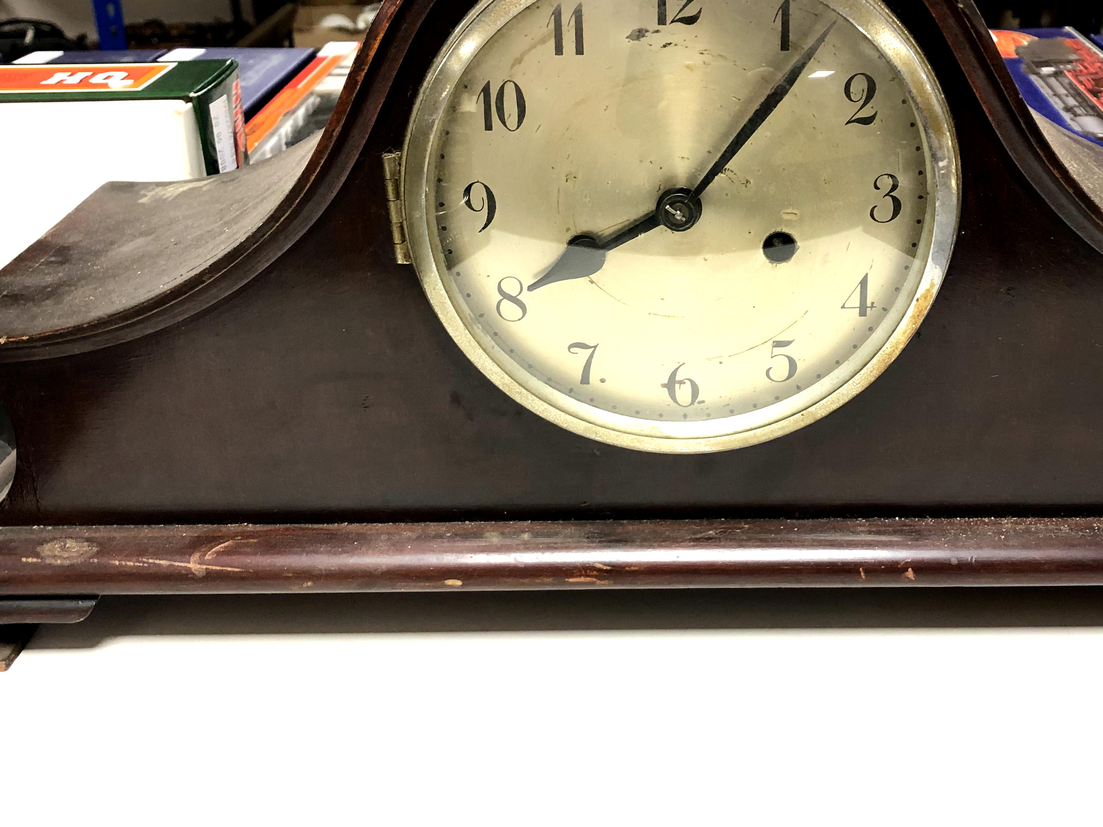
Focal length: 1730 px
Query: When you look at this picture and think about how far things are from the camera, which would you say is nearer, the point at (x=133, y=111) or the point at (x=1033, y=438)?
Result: the point at (x=1033, y=438)
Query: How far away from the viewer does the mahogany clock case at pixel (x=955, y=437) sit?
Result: about 0.529 m
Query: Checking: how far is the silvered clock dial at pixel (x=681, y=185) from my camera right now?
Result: about 0.503 m
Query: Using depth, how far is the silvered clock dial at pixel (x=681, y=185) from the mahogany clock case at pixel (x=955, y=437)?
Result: about 0.115 m
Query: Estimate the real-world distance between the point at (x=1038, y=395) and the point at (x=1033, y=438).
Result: about 0.014 m
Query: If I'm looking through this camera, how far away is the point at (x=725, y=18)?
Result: about 0.488 m
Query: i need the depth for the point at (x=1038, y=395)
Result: about 0.525 m
